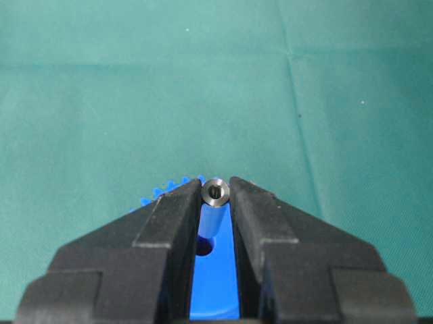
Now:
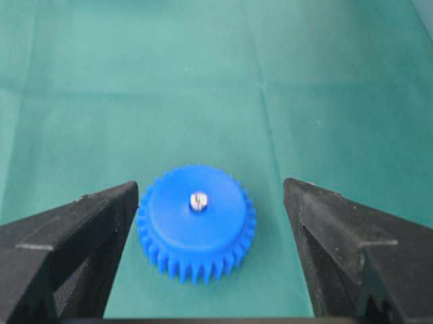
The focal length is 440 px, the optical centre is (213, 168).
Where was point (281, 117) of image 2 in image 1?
[312, 96]
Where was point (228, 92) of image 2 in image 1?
[242, 61]
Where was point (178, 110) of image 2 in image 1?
[176, 87]
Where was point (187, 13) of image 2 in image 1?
out of view
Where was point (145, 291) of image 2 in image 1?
out of view
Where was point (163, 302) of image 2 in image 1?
out of view
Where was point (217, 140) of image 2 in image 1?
[229, 129]
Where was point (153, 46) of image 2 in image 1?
out of view
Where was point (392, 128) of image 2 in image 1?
out of view
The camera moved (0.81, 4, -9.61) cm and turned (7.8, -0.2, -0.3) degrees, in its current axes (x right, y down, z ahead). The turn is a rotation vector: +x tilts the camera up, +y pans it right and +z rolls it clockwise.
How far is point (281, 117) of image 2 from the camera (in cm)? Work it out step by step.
Match in image 1: (312, 96)
Lens distortion: small
Without the rotation = (312, 96) rotated by (-7.8, 0.2, 0.3) degrees = (313, 157)
Parallax in y = 157 - 117 = 40 px
Pixels from centre = 157 - 168 = -11 px
Depth = (focal length · move down - pixels from centre · move ahead) / parallax = (440 · 4 - (-11) · (-9.61)) / 40 = (1760 - 105.71) / 40 = 1654.29 / 40 = 41.4 cm
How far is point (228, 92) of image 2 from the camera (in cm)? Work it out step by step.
Match in image 1: (242, 61)
Lens distortion: small
Without the rotation = (242, 61) rotated by (-7.8, 0.2, 0.3) degrees = (243, 123)
Parallax in y = 123 - 92 = 31 px
Pixels from centre = 123 - 168 = -45 px
Depth = (focal length · move down - pixels from centre · move ahead) / parallax = (440 · 4 - (-45) · (-9.61)) / 31 = (1760 - 432.45) / 31 = 1327.55 / 31 = 42.8 cm
